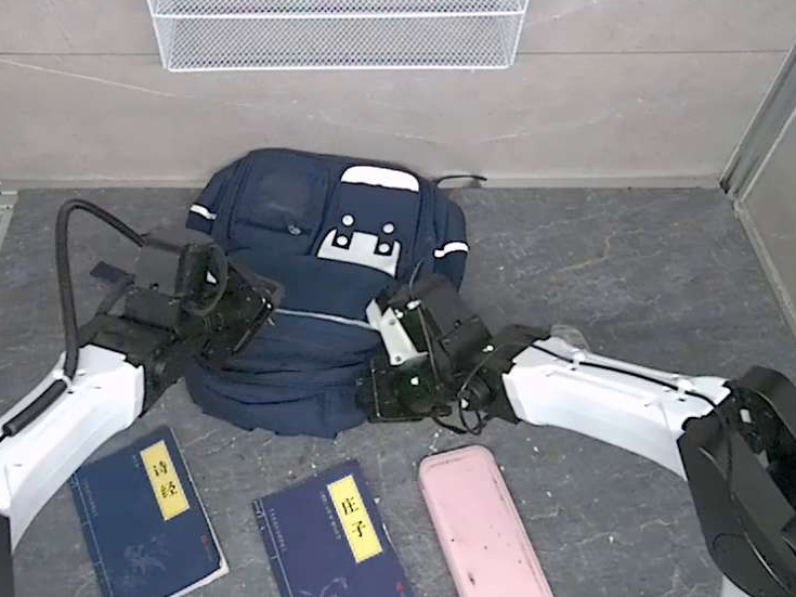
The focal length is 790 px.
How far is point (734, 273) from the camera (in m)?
1.136
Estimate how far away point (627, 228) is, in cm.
118.6
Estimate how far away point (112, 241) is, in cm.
116.4
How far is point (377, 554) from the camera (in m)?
0.850
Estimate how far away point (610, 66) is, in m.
1.110
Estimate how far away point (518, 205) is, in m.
1.208
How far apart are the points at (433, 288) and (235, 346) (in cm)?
21.1
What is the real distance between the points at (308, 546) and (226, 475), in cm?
13.0
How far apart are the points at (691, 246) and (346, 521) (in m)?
0.668
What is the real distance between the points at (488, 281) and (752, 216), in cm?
48.2
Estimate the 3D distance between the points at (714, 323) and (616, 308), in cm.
13.2
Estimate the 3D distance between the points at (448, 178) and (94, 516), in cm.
69.9
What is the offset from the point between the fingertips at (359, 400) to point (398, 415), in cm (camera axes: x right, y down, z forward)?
3.7, -0.2, -9.9
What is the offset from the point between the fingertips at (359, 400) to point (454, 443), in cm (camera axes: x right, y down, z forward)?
11.6, 5.8, 2.9
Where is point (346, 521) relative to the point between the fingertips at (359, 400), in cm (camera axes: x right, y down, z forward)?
-1.7, 12.5, -5.1
